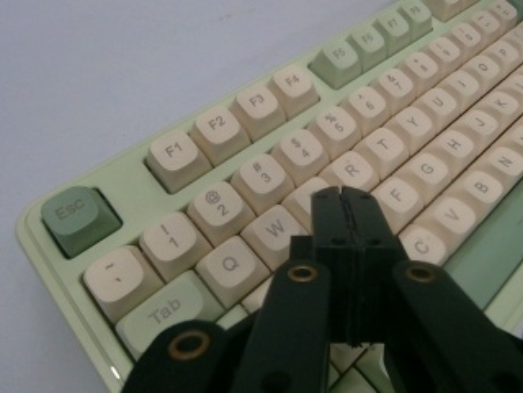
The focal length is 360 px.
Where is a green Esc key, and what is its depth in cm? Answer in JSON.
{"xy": [79, 218], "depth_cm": 11.2}
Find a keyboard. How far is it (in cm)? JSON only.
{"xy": [464, 108], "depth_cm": 16.3}
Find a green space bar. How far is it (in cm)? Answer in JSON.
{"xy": [486, 259], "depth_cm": 12.2}
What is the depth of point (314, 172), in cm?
13.6
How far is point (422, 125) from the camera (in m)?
0.15
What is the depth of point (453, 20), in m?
0.20
